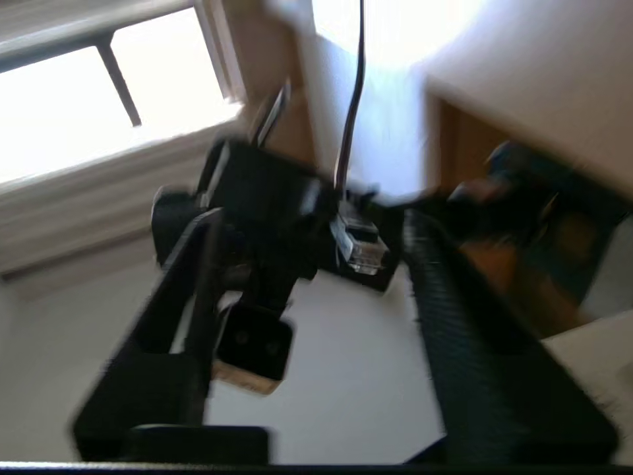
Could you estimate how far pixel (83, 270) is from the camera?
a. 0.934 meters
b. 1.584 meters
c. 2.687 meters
c
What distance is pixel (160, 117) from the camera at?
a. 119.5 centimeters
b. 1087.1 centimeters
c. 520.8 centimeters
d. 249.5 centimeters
d
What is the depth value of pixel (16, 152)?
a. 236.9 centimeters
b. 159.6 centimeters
a
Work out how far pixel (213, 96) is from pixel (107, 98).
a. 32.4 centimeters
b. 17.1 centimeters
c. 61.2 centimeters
c
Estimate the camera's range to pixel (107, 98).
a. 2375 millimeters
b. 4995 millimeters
a
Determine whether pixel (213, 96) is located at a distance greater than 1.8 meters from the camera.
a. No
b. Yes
b
